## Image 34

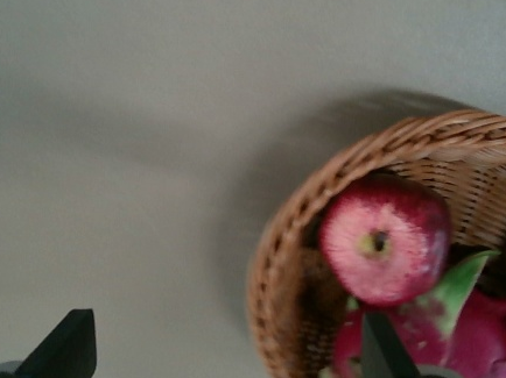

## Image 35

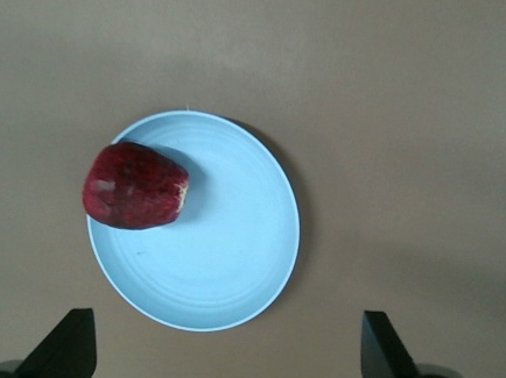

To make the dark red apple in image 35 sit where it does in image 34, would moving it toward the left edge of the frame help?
No.
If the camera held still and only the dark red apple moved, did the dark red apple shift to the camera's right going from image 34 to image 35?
No.
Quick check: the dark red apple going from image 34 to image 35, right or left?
Left.
